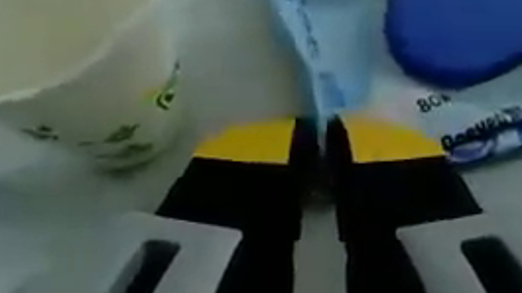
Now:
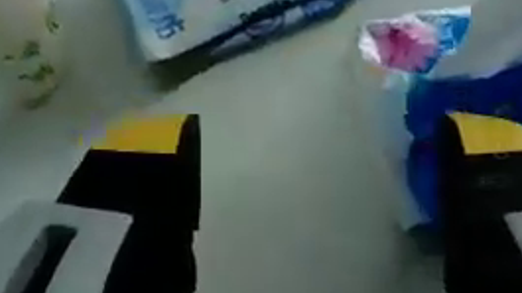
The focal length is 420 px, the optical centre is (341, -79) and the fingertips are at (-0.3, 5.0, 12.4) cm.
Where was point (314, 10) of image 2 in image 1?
out of view
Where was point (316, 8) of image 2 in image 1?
out of view
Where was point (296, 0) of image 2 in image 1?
[514, 121]
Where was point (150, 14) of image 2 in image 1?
[330, 107]
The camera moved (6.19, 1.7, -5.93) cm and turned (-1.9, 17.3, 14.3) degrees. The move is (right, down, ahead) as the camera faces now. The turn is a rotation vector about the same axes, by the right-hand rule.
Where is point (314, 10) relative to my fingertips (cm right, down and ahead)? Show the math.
Same point in image 1: out of view, so can't triangulate
Depth ~ 21.2 cm
Right of the camera = (x - centre x) * depth / focal length = (314 - 341) * 21.2 / 420 = -1.4 cm
Down from the camera = (y - centre y) * depth / focal length = (10 - (-79)) * 21.2 / 420 = 4.5 cm
From the fingertips = (right, down, depth) - fingertips = (-1.4, 4.5, 21.2) - (-0.3, 5.0, 12.4) = (-1.1, -0.5, 8.8) cm
Would the fingertips close on that exact spot? no
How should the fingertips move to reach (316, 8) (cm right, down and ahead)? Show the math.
Same point in image 1: out of view, so can't triangulate
Depth ~ 21.3 cm
Right of the camera = (x - centre x) * depth / focal length = (316 - 341) * 21.3 / 420 = -1.3 cm
Down from the camera = (y - centre y) * depth / focal length = (8 - (-79)) * 21.3 / 420 = 4.4 cm
From the fingertips = (right, down, depth) - fingertips = (-1.3, 4.4, 21.3) - (-0.3, 5.0, 12.4) = (-1.0, -0.6, 8.9) cm
Would the fingertips close on that exact spot? no
